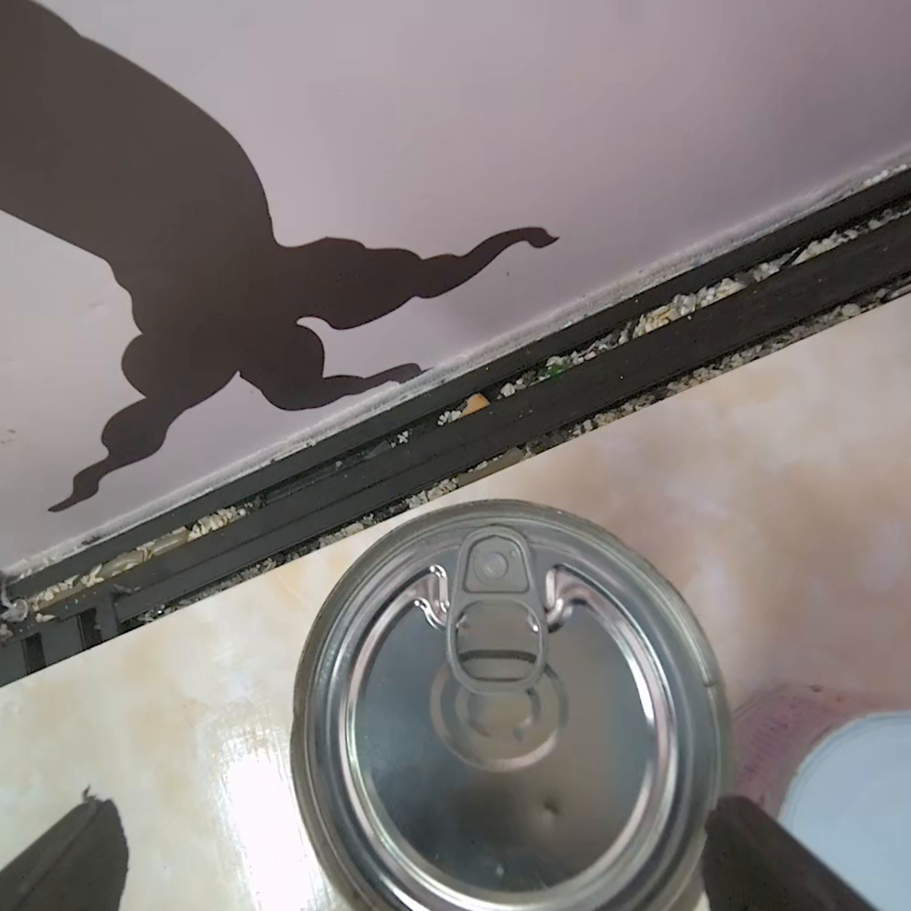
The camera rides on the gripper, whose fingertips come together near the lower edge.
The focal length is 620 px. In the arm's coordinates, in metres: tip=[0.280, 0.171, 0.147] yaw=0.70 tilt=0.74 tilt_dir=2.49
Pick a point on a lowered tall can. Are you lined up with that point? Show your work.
Lowered tall can: pixel (515, 773)
Going straight down, the gripper lands at: (429, 798)
Gap right in the image ≈ 0.017 m
Gap up in the image ≈ 0.005 m
Image right, in the arm's axes = (cos(yaw), sin(yaw)) = (cos(0.70), sin(0.70)) = (0.765, 0.644)
Image up, in the arm's axes = (-sin(yaw), cos(yaw)) = (-0.644, 0.765)
Move = gap right · image right + gap up · image up = 0.017 · (0.765, 0.644) + 0.005 · (-0.644, 0.765) = (0.010, 0.015) m
Goal = tip + move = (0.280, 0.171) + (0.010, 0.015) = (0.290, 0.186) m
Length of the move = √(0.010² + 0.015²) = 0.018 m
Lined up (within 0.02 m)? 0.018 < 0.02, so yes
